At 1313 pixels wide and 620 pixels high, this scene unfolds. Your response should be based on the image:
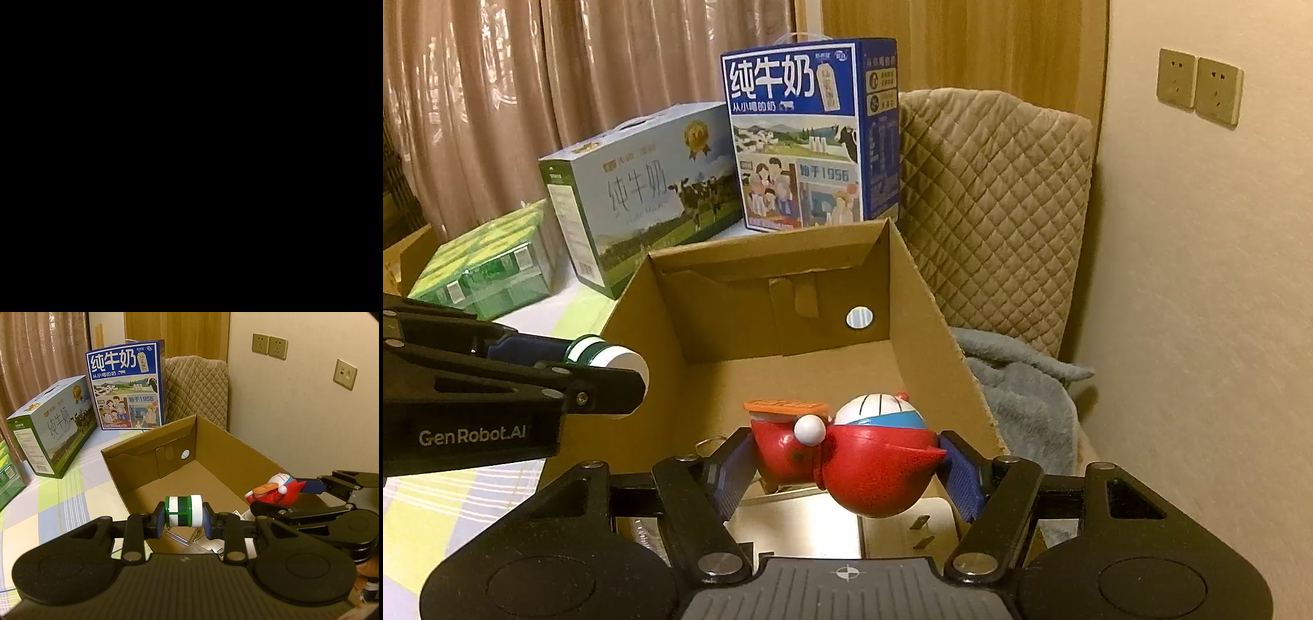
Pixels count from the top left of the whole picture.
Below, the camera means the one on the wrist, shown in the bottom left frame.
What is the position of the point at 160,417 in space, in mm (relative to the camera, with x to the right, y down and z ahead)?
(-78, -139, 528)

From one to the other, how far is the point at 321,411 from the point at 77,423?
84.9 centimetres

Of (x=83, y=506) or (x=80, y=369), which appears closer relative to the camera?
(x=83, y=506)

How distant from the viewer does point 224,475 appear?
381 mm

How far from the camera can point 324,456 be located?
0.562 m

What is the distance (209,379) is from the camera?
0.684 m

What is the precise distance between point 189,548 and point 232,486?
164 mm

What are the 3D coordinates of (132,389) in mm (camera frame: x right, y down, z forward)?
(-150, -214, 463)

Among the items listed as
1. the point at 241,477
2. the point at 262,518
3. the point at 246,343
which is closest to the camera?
the point at 262,518

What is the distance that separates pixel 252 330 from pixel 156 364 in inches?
20.12

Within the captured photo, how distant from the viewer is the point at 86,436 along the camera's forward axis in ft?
1.693

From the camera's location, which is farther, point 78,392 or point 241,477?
point 78,392

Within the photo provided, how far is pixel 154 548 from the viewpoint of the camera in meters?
0.280

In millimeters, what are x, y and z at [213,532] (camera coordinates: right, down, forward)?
(17, 41, 100)

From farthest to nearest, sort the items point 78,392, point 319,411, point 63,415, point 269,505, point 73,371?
point 73,371
point 319,411
point 78,392
point 63,415
point 269,505

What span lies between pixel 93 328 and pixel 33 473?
3.156ft

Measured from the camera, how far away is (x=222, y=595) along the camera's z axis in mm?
42

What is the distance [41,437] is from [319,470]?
3.149 feet

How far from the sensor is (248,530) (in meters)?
0.092

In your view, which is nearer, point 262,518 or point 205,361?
point 262,518

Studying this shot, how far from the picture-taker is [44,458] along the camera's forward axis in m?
0.345

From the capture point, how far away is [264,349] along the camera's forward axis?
1.906 feet

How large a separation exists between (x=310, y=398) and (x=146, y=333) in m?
0.645
